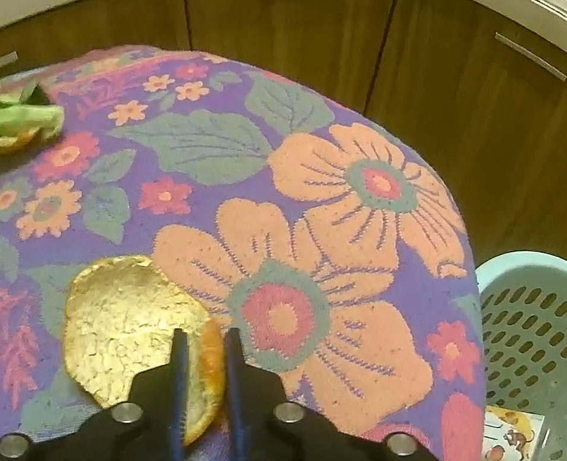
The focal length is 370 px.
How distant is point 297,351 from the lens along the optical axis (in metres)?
0.131

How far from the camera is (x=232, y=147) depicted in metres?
0.207

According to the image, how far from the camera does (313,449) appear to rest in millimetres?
67

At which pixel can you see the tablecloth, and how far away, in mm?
(328, 225), 171 mm

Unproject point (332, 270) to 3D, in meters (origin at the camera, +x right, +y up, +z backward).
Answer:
(0.021, -0.017, -0.155)

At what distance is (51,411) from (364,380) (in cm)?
11.7

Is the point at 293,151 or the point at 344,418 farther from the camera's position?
the point at 293,151

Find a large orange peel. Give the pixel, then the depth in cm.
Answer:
[125,326], 11.4 cm

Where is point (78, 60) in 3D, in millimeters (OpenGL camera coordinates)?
(-203, 184, -312)

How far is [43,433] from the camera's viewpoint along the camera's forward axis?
0.320 ft

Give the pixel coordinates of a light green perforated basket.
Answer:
[566, 392]

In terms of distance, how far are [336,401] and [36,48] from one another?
476 millimetres

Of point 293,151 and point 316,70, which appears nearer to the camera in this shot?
point 293,151

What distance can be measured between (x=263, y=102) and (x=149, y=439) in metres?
0.219

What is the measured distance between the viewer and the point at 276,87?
0.256 metres

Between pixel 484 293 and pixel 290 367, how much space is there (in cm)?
17.6

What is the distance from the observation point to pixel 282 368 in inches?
4.96

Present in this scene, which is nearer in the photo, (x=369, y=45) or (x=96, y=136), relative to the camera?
(x=96, y=136)

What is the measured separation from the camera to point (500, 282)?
0.240 meters

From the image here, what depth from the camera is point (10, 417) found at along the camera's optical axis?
0.099m
